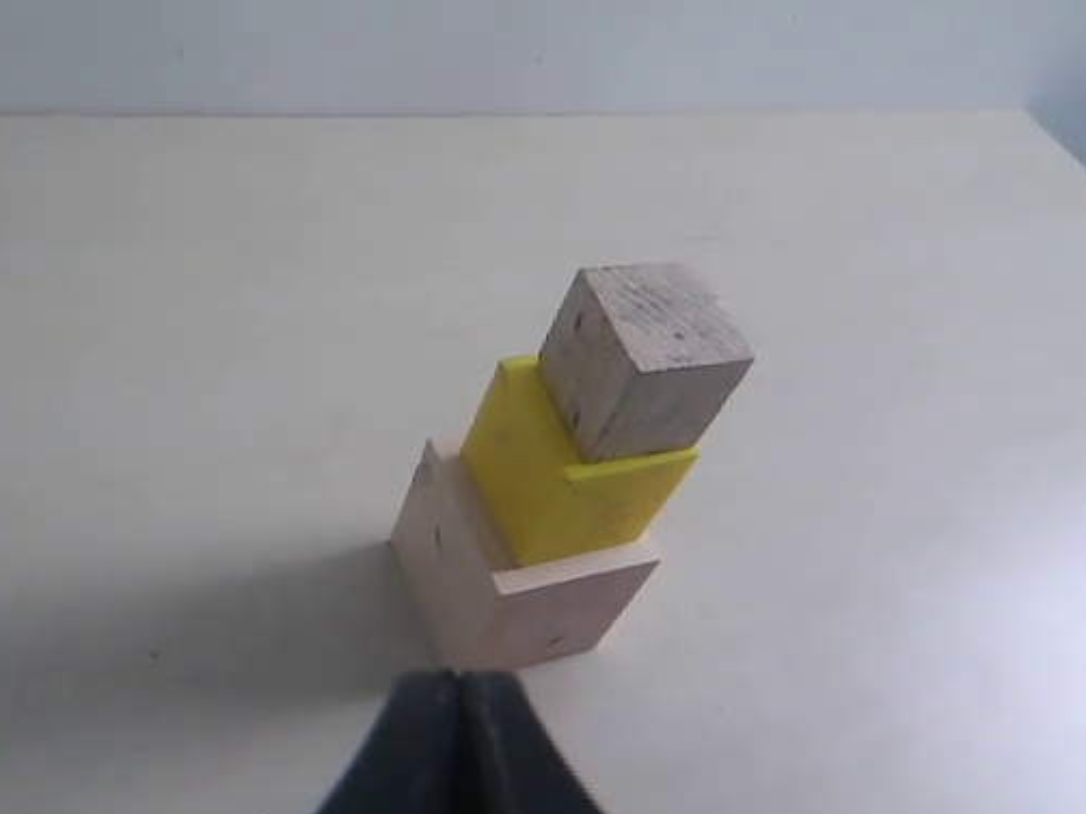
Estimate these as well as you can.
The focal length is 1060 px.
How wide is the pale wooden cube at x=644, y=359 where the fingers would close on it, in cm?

7.3cm

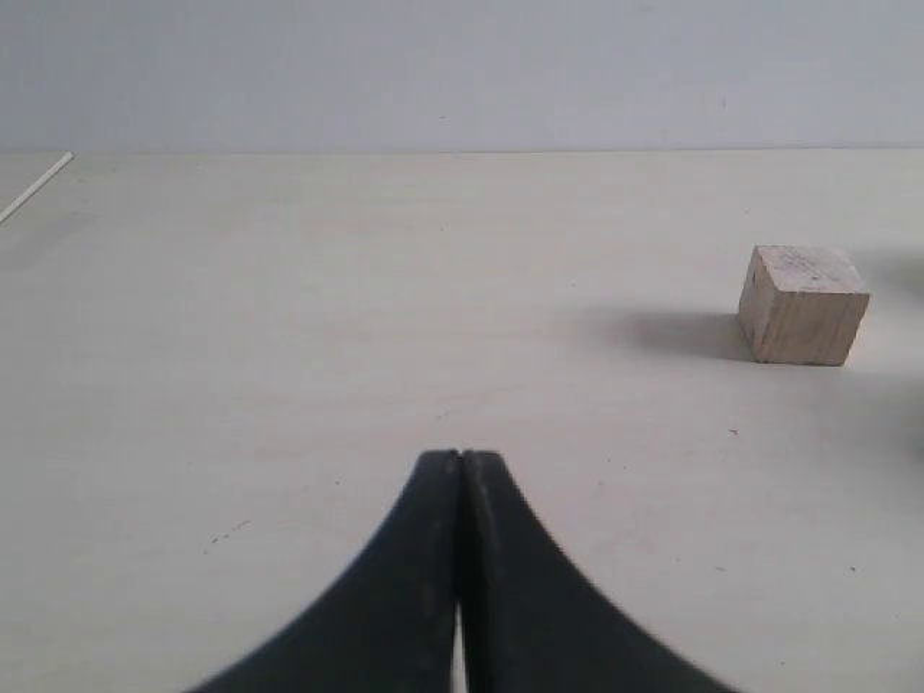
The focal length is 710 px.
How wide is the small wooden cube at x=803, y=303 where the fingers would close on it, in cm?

6.9cm

